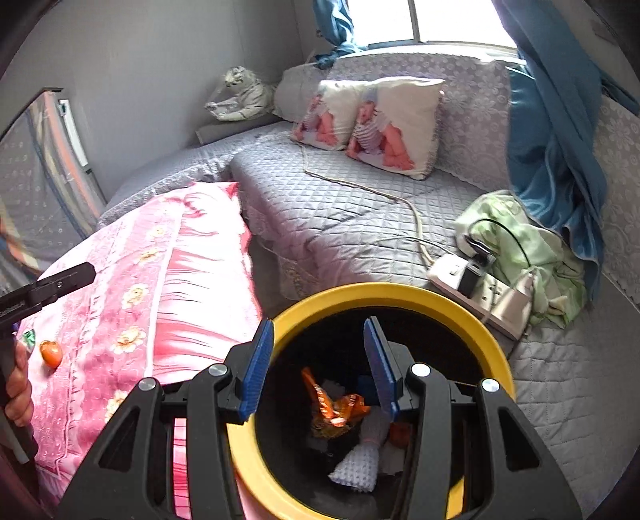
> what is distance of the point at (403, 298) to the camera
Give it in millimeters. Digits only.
259
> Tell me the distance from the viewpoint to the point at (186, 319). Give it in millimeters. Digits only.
257
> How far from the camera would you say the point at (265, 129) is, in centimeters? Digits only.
160.8
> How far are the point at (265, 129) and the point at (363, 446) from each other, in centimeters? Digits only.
187.3
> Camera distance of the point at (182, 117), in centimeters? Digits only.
168.2
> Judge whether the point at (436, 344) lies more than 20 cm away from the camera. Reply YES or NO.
YES.
